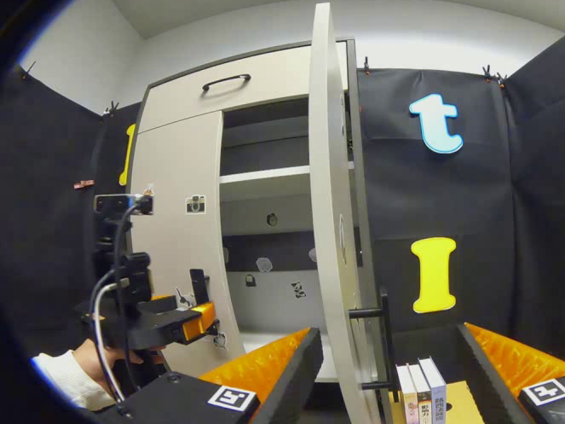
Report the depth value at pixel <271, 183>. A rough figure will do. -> About 0.18 metres.
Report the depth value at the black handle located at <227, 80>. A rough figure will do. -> About 0.17 metres.
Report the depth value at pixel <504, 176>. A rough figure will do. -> About 0.26 metres.
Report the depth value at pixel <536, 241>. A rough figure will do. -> About 0.21 metres.
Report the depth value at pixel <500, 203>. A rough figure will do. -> About 0.26 metres.
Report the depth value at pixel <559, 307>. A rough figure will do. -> About 0.16 metres.
